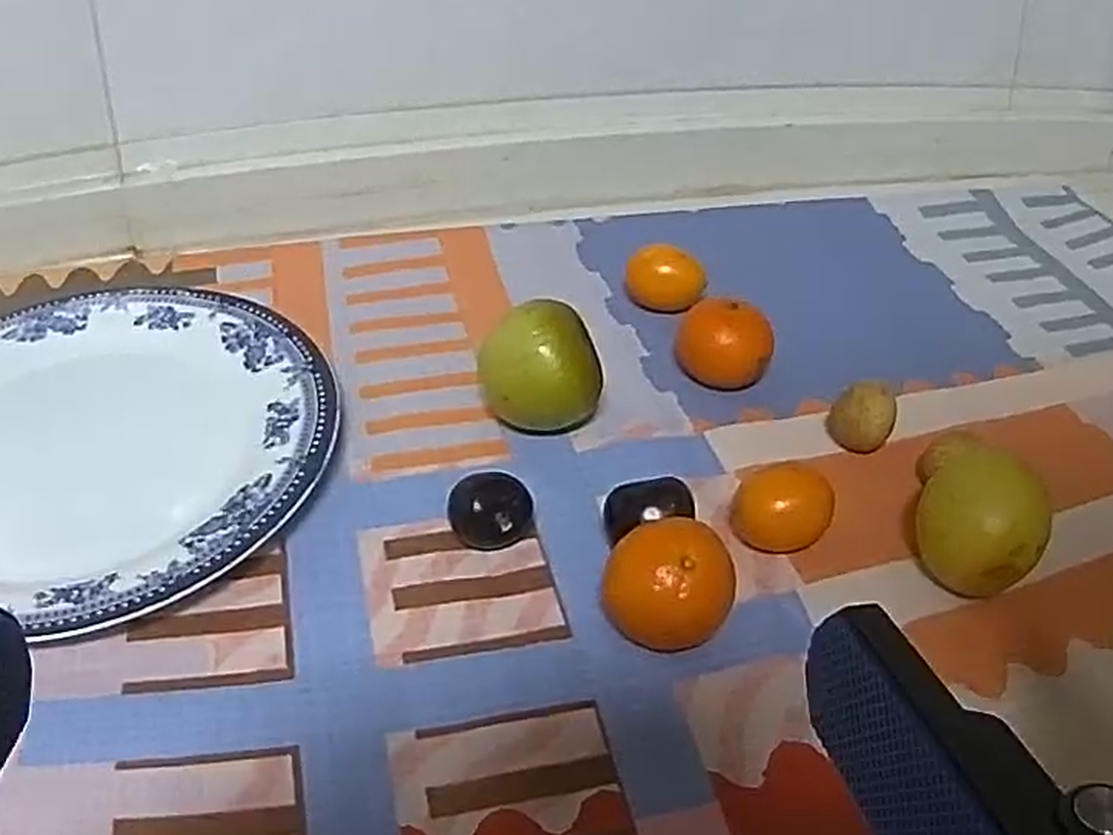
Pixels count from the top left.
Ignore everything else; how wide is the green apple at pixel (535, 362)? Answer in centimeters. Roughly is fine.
4 centimeters
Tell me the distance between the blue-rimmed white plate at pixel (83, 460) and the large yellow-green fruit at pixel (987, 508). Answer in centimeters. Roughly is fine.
33 centimeters
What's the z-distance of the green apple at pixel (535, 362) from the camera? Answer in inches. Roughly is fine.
14 inches
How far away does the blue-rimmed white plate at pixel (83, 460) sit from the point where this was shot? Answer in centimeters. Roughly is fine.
36 centimeters
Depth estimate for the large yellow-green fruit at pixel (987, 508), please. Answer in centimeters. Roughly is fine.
26 centimeters
